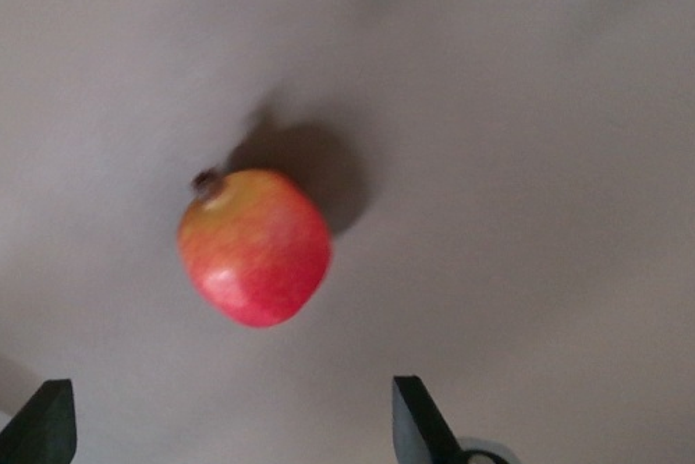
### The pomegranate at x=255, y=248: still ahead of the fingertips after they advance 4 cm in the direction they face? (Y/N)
Y

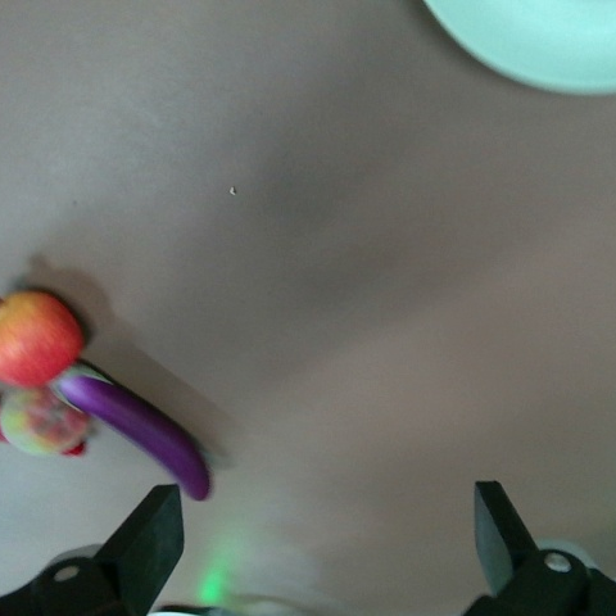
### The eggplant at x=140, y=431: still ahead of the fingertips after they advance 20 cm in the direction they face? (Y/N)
Y

